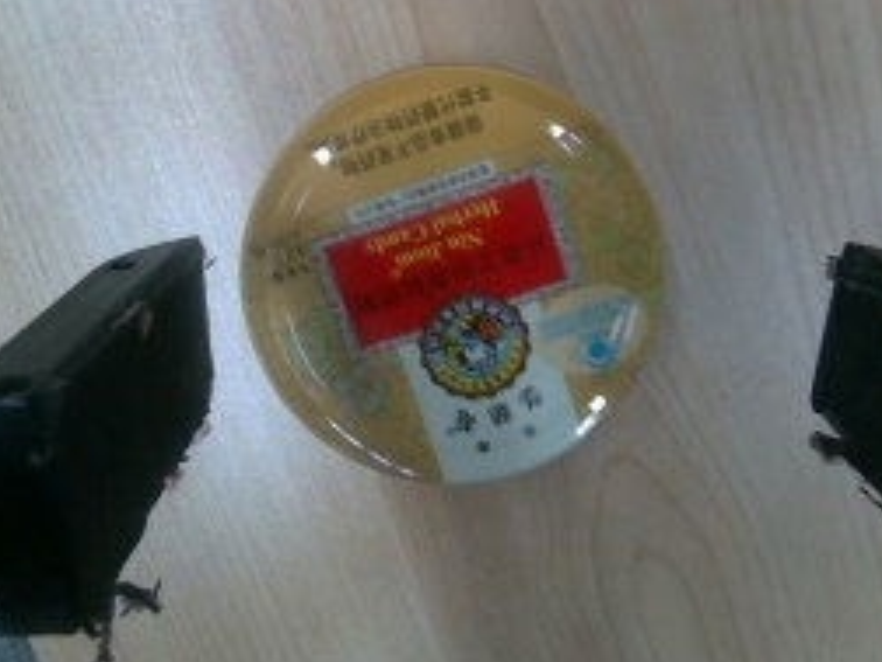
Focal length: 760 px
the round candy tin width, estimated ... 7 cm.
